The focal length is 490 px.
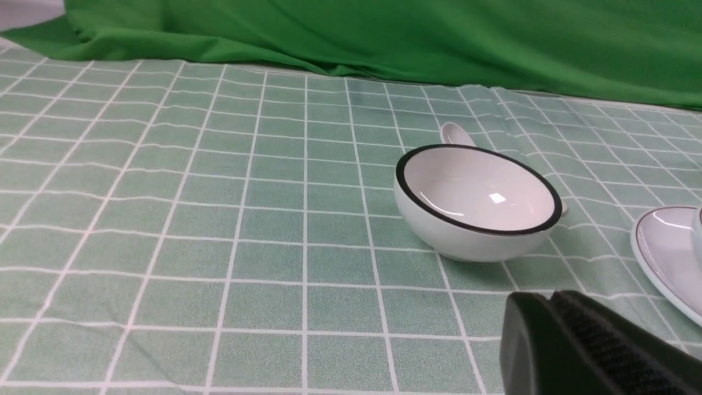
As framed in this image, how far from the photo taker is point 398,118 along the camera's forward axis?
0.538 m

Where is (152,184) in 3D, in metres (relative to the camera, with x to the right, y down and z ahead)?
(-0.153, -0.015, 0.378)

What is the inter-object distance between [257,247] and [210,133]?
0.165 meters

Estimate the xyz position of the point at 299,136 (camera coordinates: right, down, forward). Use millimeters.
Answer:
(-51, -65, 476)

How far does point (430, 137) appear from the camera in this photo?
512 millimetres

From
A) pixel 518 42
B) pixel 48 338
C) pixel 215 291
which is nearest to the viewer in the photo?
pixel 48 338

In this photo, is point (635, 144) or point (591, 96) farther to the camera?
point (591, 96)

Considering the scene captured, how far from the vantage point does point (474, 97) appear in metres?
0.610

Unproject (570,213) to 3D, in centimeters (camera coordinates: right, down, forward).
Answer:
(18.5, 0.8, 42.3)

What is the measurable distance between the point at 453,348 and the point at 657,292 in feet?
0.559

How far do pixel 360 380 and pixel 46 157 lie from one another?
30.2 cm

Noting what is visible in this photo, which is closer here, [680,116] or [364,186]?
[364,186]

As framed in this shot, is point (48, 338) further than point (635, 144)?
No

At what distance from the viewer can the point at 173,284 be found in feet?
0.976

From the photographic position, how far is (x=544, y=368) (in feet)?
0.284

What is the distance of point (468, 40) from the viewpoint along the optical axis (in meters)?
0.616

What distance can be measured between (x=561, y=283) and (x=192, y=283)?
0.806 ft

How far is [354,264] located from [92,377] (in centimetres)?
16.3

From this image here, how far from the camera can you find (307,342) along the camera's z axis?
275 mm

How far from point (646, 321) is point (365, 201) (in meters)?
0.212

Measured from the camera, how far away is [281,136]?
471mm

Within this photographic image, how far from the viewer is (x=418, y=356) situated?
10.94 inches

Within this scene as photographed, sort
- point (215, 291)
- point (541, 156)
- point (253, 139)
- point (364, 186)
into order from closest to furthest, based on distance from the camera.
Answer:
point (215, 291), point (364, 186), point (253, 139), point (541, 156)
